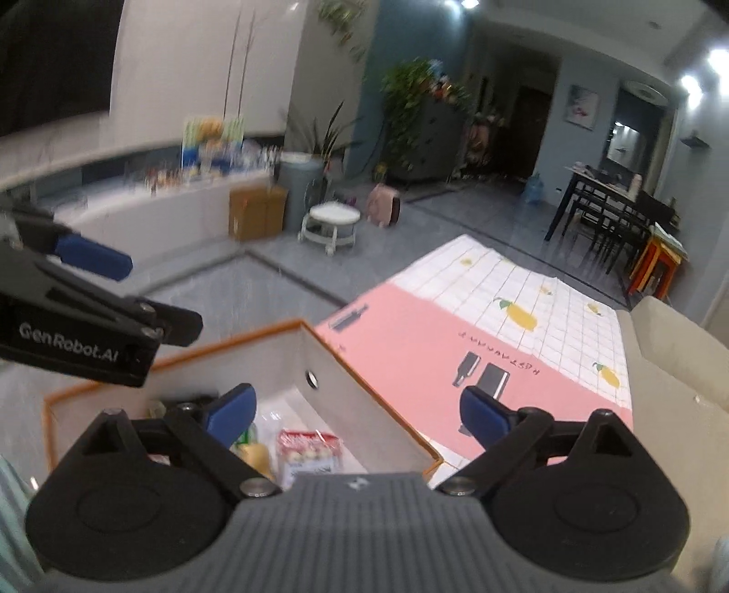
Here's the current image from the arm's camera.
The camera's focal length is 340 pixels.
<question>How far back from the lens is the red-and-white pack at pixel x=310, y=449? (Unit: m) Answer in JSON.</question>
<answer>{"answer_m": 0.310}</answer>
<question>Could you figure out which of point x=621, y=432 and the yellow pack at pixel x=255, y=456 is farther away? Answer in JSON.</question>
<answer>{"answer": "yellow pack at pixel x=255, y=456"}</answer>
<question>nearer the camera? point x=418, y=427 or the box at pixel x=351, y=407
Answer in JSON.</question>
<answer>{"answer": "box at pixel x=351, y=407"}</answer>
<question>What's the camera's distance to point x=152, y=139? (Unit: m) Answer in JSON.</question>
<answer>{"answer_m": 1.186}</answer>
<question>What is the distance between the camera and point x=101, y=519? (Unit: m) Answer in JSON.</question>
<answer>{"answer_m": 0.037}</answer>
